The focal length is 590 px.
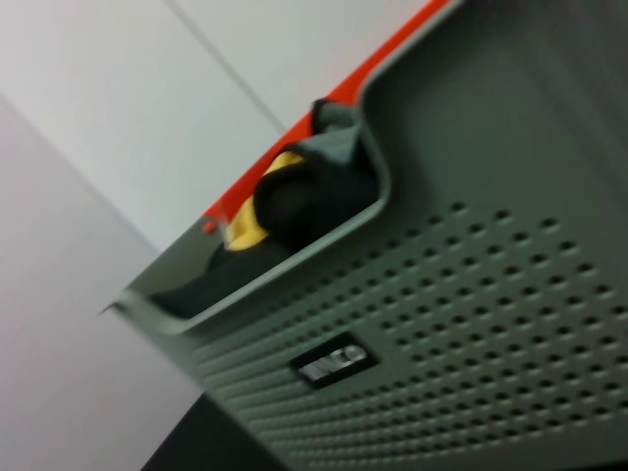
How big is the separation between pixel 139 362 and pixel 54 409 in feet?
0.391

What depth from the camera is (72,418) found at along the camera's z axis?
0.737m

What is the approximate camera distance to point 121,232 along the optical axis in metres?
0.853

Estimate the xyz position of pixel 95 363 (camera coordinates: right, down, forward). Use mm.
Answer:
(-291, 164, 774)

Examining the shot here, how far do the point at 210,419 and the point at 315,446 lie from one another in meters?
0.429

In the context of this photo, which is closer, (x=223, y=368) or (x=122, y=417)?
(x=223, y=368)

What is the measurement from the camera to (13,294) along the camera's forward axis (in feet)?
2.436

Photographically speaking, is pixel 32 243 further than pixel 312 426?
Yes

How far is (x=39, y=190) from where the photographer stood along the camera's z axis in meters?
0.802

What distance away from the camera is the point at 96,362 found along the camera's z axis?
2.544ft

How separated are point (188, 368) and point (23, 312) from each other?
50.5cm

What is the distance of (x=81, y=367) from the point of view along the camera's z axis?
30.06 inches

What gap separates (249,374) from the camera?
12.30 inches

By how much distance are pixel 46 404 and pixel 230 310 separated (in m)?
0.555

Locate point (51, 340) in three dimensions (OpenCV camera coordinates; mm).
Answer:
(-337, 130, 751)

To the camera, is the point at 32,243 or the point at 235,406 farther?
the point at 32,243

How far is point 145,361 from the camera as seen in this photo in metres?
0.815

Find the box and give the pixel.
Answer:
[471,325]
